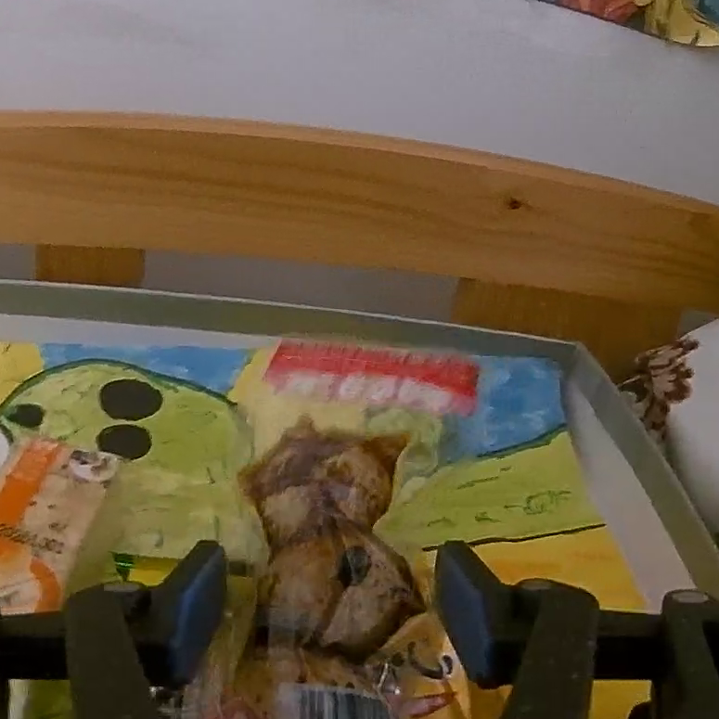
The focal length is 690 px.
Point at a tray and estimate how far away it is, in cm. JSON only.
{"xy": [633, 431], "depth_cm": 24.3}
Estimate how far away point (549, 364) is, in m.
0.29
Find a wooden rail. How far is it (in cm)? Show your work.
Pixel: (178, 173)
Opposite edges: (205, 253), (214, 119)
Apparent size = sqrt((214 - 205)^2 + (253 - 119)^2) = 134 px
Actual size: about 5.4 cm
Depth = focal length * actual size / apparent size = 690 * 5.4 / 134 = 27.8 cm
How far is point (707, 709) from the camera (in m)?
0.06
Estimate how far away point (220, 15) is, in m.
0.29
